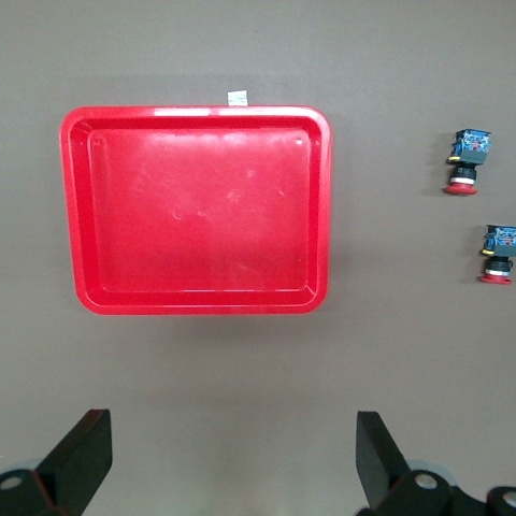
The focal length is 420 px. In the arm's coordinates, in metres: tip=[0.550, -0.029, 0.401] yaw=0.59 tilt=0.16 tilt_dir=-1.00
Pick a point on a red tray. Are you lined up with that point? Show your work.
Red tray: at (199, 204)
Where the gripper would land: (254, 233)
Offset right in the image ≈ -0.071 m
Offset up in the image ≈ 0.041 m
Image right, in the arm's axes = (cos(yaw), sin(yaw)) = (cos(0.59), sin(0.59)) = (0.831, 0.556)
Image up, in the arm's axes = (-sin(yaw), cos(yaw)) = (-0.556, 0.831)
Move = offset right × image right + offset up × image up = -0.071 × (0.831, 0.556) + 0.041 × (-0.556, 0.831) = (-0.082, -0.005) m
Goal = tip + move = (0.550, -0.029) + (-0.082, -0.005) = (0.468, -0.034) m
Distance to move = √((-0.082)² + (-0.005)²) = 0.082 m
Lined up (within 0.02 m)? 0.082 ≥ 0.02, so no
